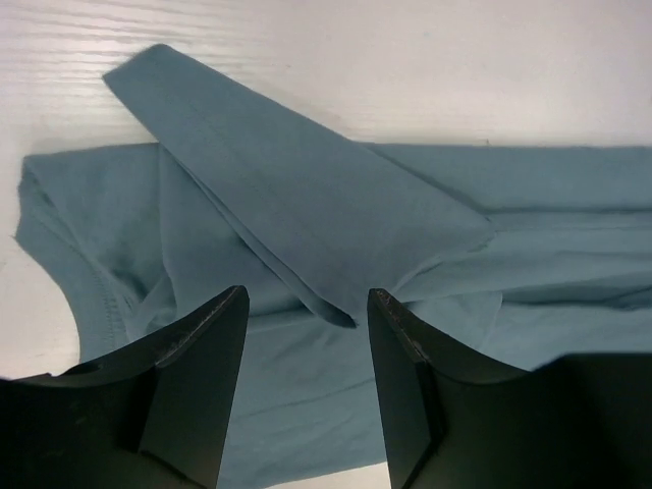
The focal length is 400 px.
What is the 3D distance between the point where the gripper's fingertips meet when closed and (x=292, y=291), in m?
0.079

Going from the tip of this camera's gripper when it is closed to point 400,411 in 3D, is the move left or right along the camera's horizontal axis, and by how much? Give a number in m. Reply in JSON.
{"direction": "right", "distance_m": 0.024}

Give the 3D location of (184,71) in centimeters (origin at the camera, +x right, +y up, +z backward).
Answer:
(-7.1, 9.2, -20.3)

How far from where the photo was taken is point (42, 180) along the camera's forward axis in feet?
0.643

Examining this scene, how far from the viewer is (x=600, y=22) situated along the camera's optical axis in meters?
0.266

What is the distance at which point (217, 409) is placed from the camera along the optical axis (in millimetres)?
113

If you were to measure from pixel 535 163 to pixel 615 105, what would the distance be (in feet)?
0.256

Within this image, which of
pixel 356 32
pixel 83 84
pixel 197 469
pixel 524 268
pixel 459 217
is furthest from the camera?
pixel 524 268

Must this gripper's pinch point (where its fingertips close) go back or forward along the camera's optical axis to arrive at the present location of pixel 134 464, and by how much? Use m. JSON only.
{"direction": "back", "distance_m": 0.081}

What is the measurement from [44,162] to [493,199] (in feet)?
0.879

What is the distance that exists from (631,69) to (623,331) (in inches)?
8.62

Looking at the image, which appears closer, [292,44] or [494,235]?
[292,44]

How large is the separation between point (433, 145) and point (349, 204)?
2.70 inches

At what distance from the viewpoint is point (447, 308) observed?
0.277 meters

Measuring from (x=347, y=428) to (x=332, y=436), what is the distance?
1.3 cm

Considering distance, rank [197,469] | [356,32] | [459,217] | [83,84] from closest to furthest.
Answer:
[197,469]
[83,84]
[356,32]
[459,217]

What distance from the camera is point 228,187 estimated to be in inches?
8.53

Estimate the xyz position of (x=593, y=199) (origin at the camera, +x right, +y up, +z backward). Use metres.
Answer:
(0.207, 0.040, -0.301)

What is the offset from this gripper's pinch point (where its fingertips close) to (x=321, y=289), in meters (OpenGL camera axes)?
(0.005, -0.005, -0.074)

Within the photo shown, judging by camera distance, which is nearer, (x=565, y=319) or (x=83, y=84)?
(x=83, y=84)

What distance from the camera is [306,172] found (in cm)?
23.2

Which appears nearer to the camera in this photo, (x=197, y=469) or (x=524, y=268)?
(x=197, y=469)

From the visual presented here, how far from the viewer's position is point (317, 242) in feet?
0.766

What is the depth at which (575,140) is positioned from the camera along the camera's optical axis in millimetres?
285

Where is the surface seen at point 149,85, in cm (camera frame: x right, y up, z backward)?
(-8.8, 8.4, -20.0)

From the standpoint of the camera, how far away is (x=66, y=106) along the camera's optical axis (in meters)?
0.197

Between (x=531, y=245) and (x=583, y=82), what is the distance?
118 mm
